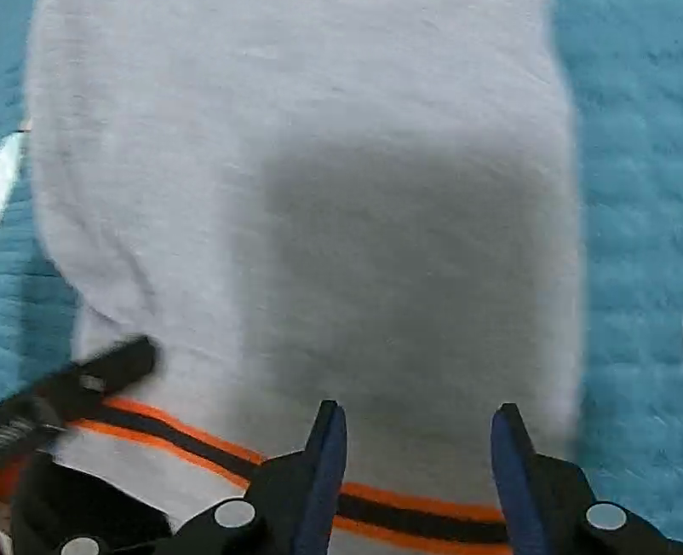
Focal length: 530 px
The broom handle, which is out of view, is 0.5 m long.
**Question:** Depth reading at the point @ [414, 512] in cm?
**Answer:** 16.7cm.

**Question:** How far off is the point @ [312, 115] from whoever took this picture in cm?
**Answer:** 19.4cm.

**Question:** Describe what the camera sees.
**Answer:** A piece of light grey fabric with a striped band near one end is spread out over a blue covering. Dark gripper fingers reach in from the bottom, another dark gripper-like part comes in from the left, and a soft shadow falls across the fabric.

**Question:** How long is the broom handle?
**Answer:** 0.5 m

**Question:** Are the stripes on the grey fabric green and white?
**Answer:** No, they're orange and black.

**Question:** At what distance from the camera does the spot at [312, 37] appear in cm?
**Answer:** 19.7cm.

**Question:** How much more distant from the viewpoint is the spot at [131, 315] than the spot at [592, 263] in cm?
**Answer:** 7.7cm.

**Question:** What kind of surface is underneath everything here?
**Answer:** It is a blue, textured surface that looks like quilted fabric.

